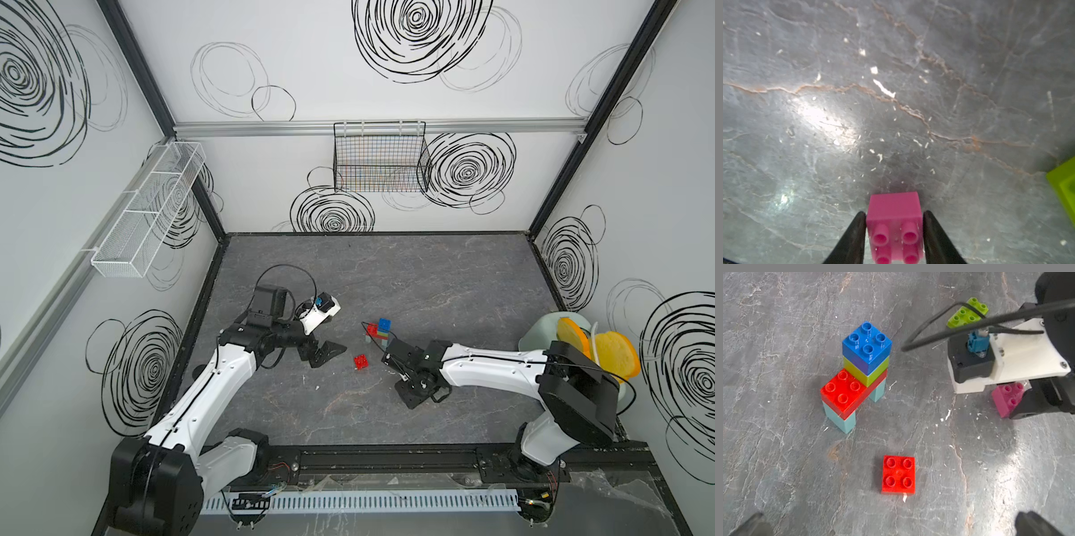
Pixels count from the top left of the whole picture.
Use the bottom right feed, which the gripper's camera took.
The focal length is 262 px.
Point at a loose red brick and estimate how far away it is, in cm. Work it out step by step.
Position in the image: (898, 474)
Edges: (882, 473), (915, 476)
Size in the image = √((915 − 882)² + (476 − 473)²) = 33 px
Real size ≈ 3.2 cm
Depth = focal length × real size ÷ size in the image = 262 × 3.2 ÷ 33 = 25.4 cm
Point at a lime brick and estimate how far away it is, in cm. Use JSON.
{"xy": [966, 313], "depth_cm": 37.5}
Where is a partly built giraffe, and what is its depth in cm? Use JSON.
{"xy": [856, 377], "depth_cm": 25.0}
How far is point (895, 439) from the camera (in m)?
0.288
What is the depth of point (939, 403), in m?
0.315
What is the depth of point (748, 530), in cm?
8.2
